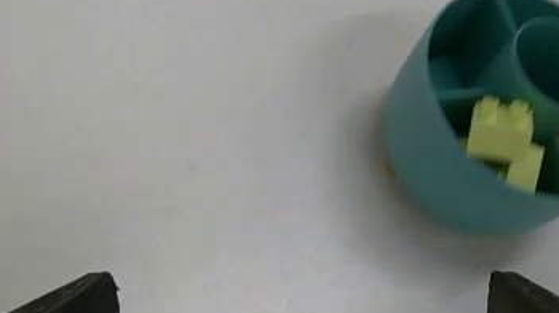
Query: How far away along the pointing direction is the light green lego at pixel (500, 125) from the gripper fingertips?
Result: About 16.6 cm, forward only.
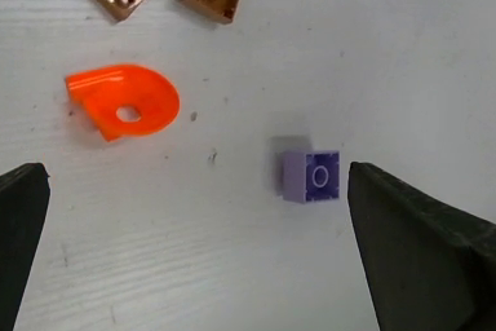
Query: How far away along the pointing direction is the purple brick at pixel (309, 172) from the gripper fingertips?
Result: About 8.9 cm, forward only.
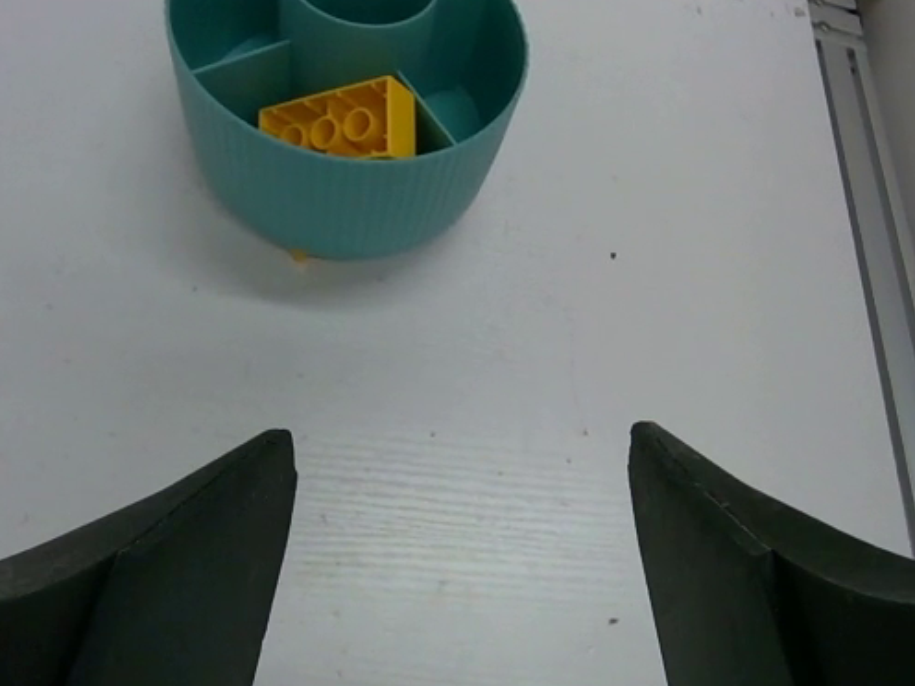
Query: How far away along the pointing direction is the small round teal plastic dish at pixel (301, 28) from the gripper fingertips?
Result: About 18.8 cm, forward only.
